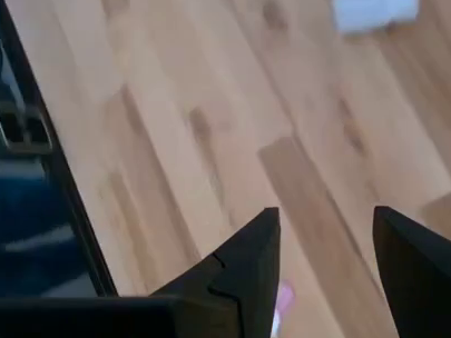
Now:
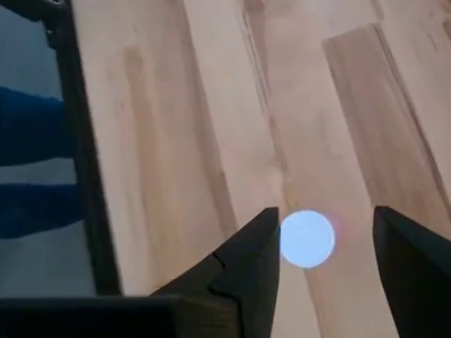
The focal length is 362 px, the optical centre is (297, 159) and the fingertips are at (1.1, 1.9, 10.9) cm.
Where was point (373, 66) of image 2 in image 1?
[297, 166]
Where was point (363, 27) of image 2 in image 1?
[285, 136]
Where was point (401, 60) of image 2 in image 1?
[316, 159]
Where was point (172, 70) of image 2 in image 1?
[148, 186]
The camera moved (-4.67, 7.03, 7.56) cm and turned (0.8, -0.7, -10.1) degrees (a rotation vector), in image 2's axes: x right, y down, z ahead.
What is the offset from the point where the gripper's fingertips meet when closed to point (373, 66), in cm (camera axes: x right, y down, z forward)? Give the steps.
In image 1: (297, 166)
Lens distortion: small
With the camera's turn undone = (297, 166) rotated by (-0.8, 0.7, 10.1) degrees = (300, 171)
Parallax in y = 171 − 66 = 105 px
Pixels from centre = 171 − 159 = 12 px
Depth = (focal length × move down − pixels from centre × move ahead) / parallax = (362 × 7.03 − 12 × 7.56) / 105 = (2544.86 − 90.72) / 105 = 2454.14 / 105 = 23.4 cm
Right of the camera = (x − centre x) × depth / focal length = (373 − 297) × 23.4 / 362 = 4.9 cm
Down from the camera = (y − centre y) × depth / focal length = (66 − 159) × 23.4 / 362 = -6.0 cm
Offset = (right, down, depth) − fingertips = (4.9, -6.0, 23.4) − (1.1, 1.9, 10.9) = (3.8, -7.9, 12.5) cm
Would the fingertips close on that exact spot? no
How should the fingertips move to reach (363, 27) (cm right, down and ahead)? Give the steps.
In image 1: (285, 136)
Lens distortion: small
With the camera's turn undone = (285, 136) rotated by (-0.8, 0.7, 10.1) degrees = (293, 140)
Parallax in y = 140 − 27 = 113 px
Pixels from centre = 140 − 159 = -19 px
Depth = (focal length × move down − pixels from centre × move ahead) / parallax = (362 × 7.03 − (-19) × 7.56) / 113 = (2544.86 − (-143.64)) / 113 = 2688.5 / 113 = 23.8 cm
Right of the camera ≈ 4.3 cm
Down from the camera ≈ -8.8 cm
Offset = (right, down, depth) − fingertips = (4.3, -8.8, 23.8) − (1.1, 1.9, 10.9) = (3.2, -10.7, 12.9) cm
Would the fingertips close on that exact spot? no
